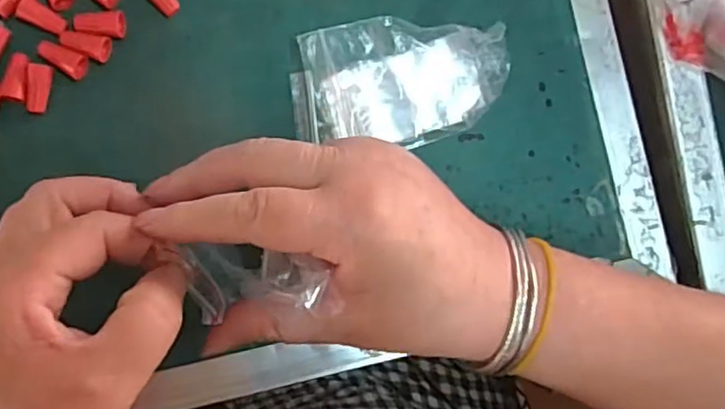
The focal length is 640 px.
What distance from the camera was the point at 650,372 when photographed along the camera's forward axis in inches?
10.61

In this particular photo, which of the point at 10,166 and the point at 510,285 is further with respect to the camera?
the point at 10,166

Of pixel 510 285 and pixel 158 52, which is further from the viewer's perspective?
pixel 158 52

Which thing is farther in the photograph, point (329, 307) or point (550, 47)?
point (550, 47)

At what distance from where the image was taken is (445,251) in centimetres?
23.9

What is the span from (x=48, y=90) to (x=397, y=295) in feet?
0.628

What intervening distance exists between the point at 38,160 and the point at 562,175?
26.0 cm

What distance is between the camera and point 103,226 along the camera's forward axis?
22.4 centimetres

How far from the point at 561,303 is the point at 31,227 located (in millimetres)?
205

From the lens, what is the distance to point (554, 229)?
335 millimetres

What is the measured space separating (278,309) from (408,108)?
0.128 metres

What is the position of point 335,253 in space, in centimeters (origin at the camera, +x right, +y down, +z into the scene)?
(-1.0, 1.7, 22.0)

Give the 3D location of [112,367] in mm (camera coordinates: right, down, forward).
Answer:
(-80, 52, 198)

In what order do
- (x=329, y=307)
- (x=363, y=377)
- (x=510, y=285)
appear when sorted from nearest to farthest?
(x=329, y=307) → (x=510, y=285) → (x=363, y=377)

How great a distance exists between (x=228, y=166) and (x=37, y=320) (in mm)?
84

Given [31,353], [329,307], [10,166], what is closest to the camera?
[31,353]

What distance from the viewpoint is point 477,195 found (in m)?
0.329

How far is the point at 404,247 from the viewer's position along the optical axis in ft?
0.740

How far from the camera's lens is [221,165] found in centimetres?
24.0

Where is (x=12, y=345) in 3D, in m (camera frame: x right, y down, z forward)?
(-0.112, 0.045, 0.197)

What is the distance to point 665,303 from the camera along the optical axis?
11.03 inches

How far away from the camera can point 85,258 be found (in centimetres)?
21.9
